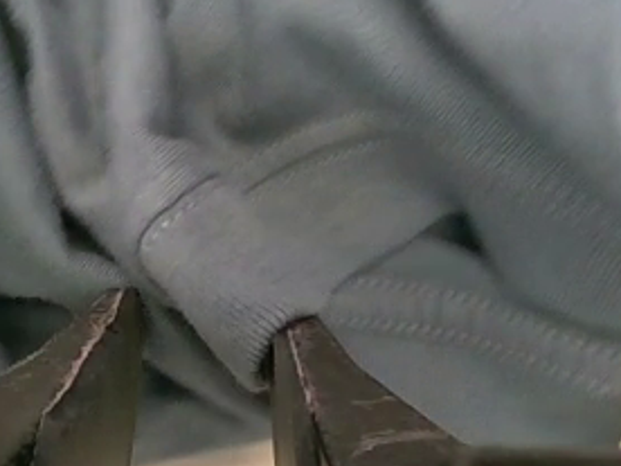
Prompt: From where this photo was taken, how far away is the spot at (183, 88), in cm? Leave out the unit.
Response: 14.8

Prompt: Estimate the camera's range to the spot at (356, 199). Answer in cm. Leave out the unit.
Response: 14.9

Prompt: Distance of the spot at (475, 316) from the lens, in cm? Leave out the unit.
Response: 15.5

